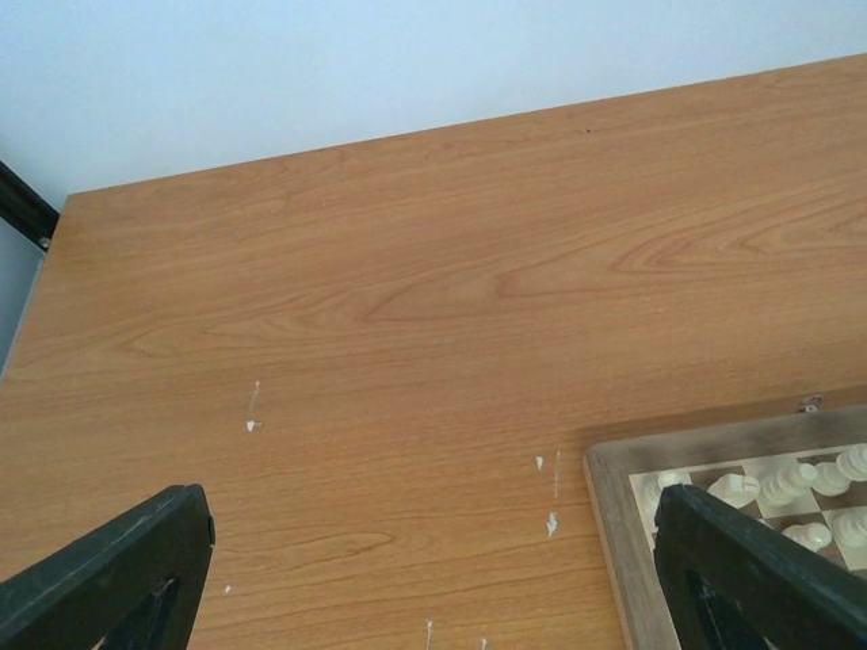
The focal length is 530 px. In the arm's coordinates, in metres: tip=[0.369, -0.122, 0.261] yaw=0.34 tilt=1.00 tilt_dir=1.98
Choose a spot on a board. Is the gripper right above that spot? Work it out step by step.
Board: pixel (756, 447)
Where the gripper would land: (480, 613)
Gap right in the picture ≈ 0.166 m
Gap up in the picture ≈ 0.082 m
Picture right, in the arm's axes = (cos(yaw), sin(yaw)) = (cos(0.34), sin(0.34)) = (0.943, 0.333)
Picture up, in the arm's axes = (-sin(yaw), cos(yaw)) = (-0.333, 0.943)
Move = gap right * picture right + gap up * picture up = 0.166 * (0.943, 0.333) + 0.082 * (-0.333, 0.943) = (0.129, 0.133) m
Target = tip + move = (0.369, -0.122) + (0.129, 0.133) = (0.498, 0.011) m
Length of the move = sqrt(0.129^2 + 0.133^2) = 0.185 m
Lined up (within 0.02 m)? 0.185 >= 0.02, so no
